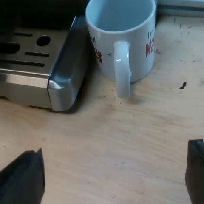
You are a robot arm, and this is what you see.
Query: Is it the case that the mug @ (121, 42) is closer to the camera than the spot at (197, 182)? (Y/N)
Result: N
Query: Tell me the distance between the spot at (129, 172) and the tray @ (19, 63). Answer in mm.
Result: Roughly 193 mm in a straight line.
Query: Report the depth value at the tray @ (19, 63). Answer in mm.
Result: I'd estimate 336 mm.
